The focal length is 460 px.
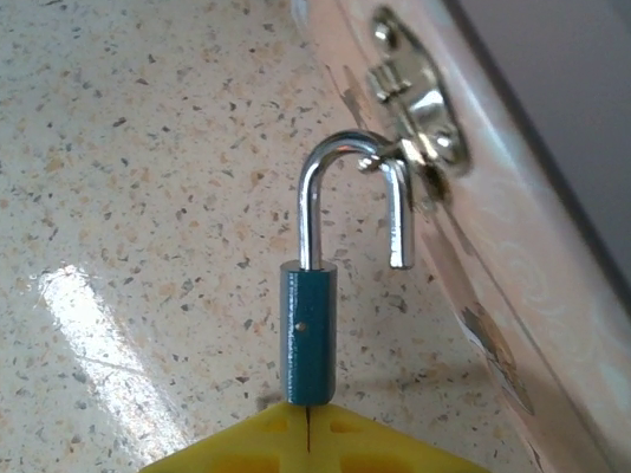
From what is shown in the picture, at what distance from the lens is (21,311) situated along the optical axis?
0.445ft

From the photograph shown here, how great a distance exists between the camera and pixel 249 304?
130 mm

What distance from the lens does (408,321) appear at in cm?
12.6

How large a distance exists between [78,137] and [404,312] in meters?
0.112

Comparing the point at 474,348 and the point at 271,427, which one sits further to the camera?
the point at 474,348

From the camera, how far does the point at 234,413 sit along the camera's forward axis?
126mm

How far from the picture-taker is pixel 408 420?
122mm

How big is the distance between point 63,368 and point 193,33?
4.26 inches

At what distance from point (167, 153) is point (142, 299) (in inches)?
1.74

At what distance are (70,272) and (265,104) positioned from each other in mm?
77

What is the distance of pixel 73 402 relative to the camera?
13.1 centimetres

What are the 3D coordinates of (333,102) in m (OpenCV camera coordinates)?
(0.005, -0.039, 0.136)

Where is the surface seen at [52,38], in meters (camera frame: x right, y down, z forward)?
(-0.084, -0.064, 0.147)

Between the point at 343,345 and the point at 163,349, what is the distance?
51mm

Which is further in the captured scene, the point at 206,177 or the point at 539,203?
the point at 206,177

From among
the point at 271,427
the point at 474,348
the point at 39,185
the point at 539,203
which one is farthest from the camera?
the point at 39,185

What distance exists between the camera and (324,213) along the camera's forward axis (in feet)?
0.433

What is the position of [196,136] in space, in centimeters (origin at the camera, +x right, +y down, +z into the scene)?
(-3.6, -3.0, 13.9)

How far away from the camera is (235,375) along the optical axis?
12.8 centimetres

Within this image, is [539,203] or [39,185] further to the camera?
[39,185]

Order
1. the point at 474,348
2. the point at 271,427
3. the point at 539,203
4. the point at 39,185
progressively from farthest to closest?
1. the point at 39,185
2. the point at 474,348
3. the point at 271,427
4. the point at 539,203

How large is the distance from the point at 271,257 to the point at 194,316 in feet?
0.091

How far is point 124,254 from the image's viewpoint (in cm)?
13.5
